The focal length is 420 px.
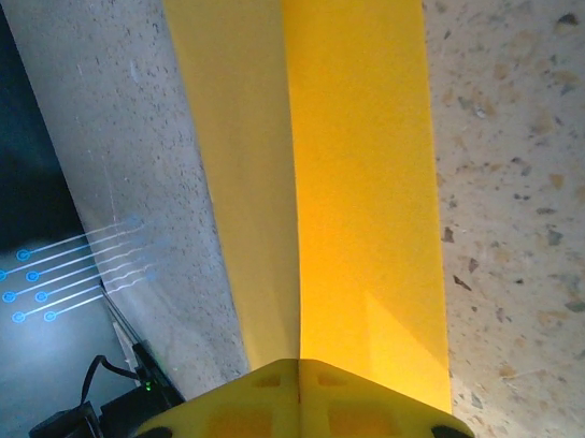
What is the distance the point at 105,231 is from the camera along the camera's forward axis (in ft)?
1.477

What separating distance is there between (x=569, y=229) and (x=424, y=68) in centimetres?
3.6

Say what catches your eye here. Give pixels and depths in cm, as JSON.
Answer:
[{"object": "paper", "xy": [357, 178], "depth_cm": 9.6}]

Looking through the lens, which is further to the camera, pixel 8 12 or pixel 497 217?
pixel 8 12

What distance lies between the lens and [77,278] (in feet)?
2.270

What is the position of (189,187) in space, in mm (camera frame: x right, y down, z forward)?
(-47, -14, 192)

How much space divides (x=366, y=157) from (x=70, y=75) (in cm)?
32.2

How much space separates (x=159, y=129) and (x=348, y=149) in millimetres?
132

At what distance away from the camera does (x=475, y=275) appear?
0.080 m

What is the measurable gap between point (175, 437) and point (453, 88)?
0.232ft

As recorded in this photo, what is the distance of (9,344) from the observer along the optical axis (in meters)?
0.650

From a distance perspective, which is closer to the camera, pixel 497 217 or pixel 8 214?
pixel 497 217

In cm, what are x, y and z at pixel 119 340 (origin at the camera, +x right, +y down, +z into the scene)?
(-30.7, 21.7, 74.3)

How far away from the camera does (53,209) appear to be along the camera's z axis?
657 millimetres

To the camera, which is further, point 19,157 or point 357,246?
point 19,157

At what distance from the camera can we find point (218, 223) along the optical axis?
17.6 cm

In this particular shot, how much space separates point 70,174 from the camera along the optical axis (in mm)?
536

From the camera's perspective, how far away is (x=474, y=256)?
0.259 feet
